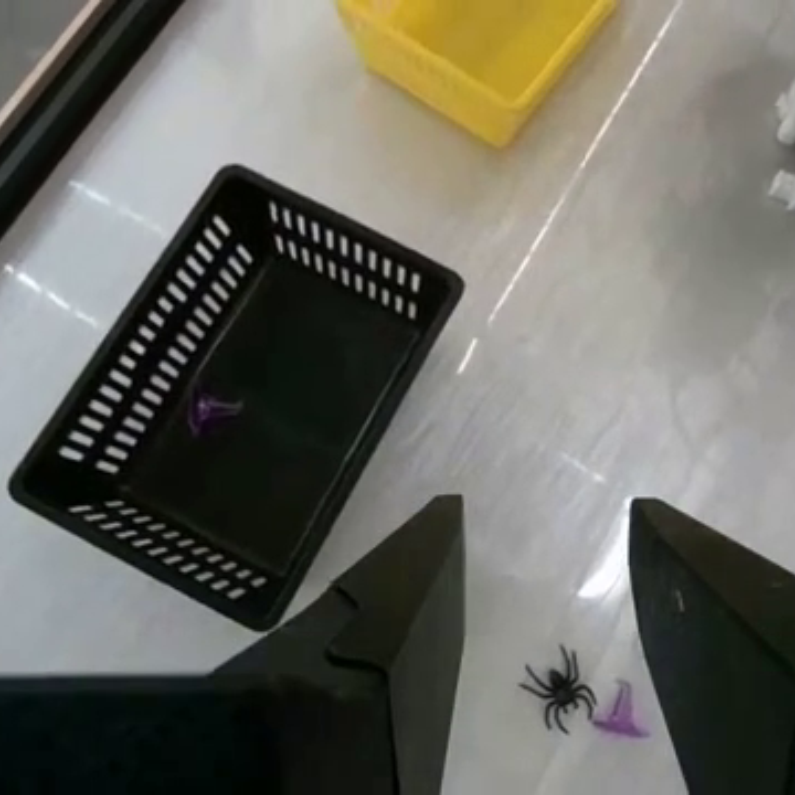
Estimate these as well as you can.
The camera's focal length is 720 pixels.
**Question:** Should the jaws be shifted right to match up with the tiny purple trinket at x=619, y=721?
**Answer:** Yep

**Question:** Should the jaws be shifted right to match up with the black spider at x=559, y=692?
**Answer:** Yep

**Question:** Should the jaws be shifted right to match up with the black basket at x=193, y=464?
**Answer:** Nope

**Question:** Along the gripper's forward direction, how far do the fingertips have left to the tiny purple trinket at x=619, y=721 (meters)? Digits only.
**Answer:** 0.143

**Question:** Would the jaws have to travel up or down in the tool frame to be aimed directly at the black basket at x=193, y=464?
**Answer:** down

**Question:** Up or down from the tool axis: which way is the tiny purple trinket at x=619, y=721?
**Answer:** down

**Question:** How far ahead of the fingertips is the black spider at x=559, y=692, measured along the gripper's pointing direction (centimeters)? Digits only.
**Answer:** 14.8

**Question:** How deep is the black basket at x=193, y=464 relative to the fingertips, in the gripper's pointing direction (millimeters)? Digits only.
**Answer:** 189

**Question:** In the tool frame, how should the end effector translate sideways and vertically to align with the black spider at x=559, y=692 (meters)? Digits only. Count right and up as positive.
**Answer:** 0.021, -0.164

